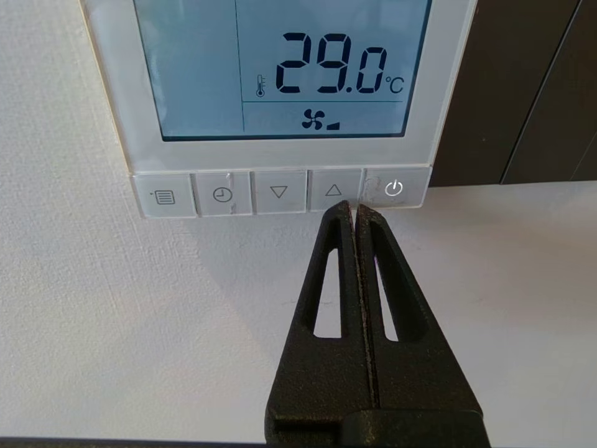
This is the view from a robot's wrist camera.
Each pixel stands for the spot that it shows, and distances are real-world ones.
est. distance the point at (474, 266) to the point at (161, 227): 13 cm.
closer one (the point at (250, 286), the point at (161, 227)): The point at (161, 227).
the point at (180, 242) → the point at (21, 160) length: 5 cm.
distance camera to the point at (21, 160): 12 cm.
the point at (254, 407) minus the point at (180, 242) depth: 7 cm.
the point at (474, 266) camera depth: 17 cm.
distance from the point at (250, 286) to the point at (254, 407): 9 cm.
